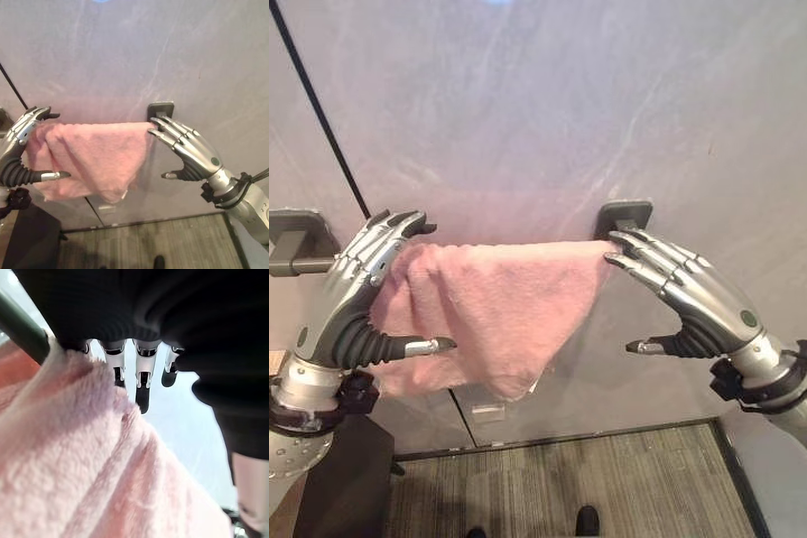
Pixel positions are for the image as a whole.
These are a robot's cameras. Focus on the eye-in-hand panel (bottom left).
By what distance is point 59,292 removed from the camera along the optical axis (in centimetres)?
5.4

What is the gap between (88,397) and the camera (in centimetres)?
10.4

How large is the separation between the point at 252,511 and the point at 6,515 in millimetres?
134

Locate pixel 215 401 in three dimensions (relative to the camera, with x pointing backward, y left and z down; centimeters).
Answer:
(-6.3, -2.9, -0.1)

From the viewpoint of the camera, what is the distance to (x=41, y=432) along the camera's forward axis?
0.104 m

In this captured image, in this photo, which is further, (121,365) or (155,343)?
(121,365)

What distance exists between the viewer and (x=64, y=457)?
4.29 inches

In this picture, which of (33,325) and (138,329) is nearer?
(138,329)

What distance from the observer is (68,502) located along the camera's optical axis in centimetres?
11.0

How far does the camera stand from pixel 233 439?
0.243 feet

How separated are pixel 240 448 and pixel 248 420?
0.065 ft

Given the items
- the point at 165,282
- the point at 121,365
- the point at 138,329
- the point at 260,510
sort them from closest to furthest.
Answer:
1. the point at 165,282
2. the point at 138,329
3. the point at 260,510
4. the point at 121,365

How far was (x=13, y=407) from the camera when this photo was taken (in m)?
0.106

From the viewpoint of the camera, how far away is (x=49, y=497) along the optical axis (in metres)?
0.103

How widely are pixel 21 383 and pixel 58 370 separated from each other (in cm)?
5.4

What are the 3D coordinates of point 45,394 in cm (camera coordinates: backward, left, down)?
(-9.9, 5.0, -0.5)
